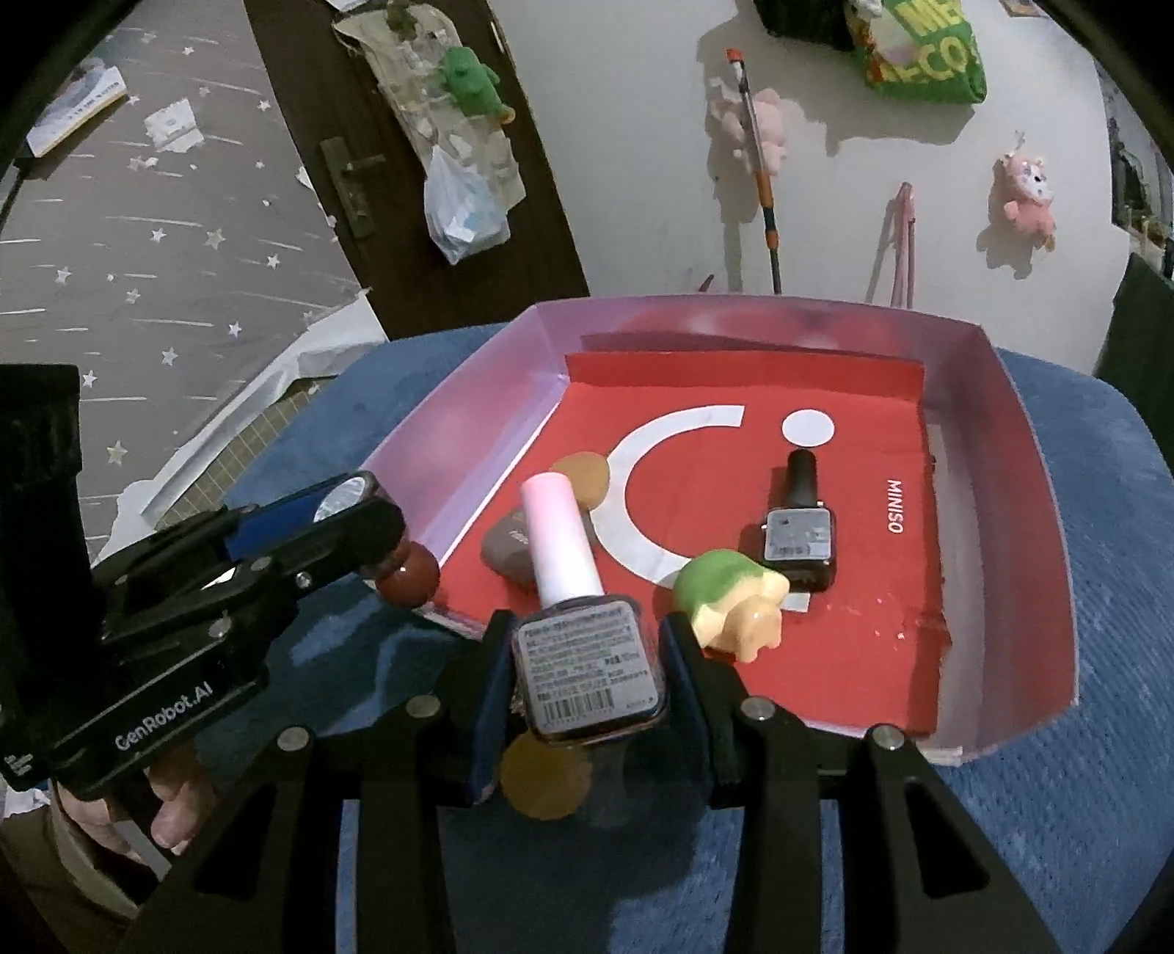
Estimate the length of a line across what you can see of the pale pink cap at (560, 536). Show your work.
True size: about 1.7 cm
Edges: (529, 544), (585, 531)
Size in the image = sqrt((585 - 529)^2 + (544 - 531)^2) = 57 px
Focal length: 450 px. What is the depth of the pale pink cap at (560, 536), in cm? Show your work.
Distance from the camera = focal length * true size / size in the image = 450 * 1.7 / 57 = 13.4 cm
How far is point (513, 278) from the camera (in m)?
1.167
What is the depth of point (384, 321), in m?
0.844
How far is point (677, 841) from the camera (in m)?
0.129
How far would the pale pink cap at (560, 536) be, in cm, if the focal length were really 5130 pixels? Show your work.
Distance from the camera = focal length * true size / size in the image = 5130 * 1.7 / 57 = 153.0 cm
